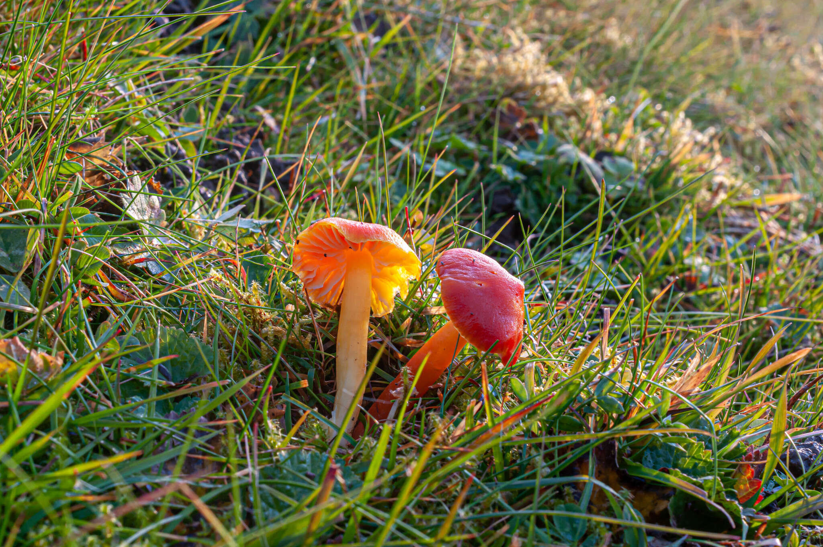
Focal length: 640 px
What's the camera's distance to the surface at (189,367)? Use m. Digits only.

0.183

Where along the depth axis is the broad green leaf @ (179,348), counting from the camera? Use m. Digits only.

0.184

Estimate the real-world distance between the orange mushroom @ (353,286) and the surface at (189,367). Use m. Digits only.

0.053

Tell me the distance between the camera and the pale mushroom stem @ (353,334). Use m. Digits only.

0.198

Say the depth of the orange mushroom @ (353,286). Use m. Digits only.

0.199

Is it the case that the surface at (256,265) is closer to the camera than the surface at (635,412)?

no

Is the surface at (94,282) out past 0.077 m from the camera?

yes

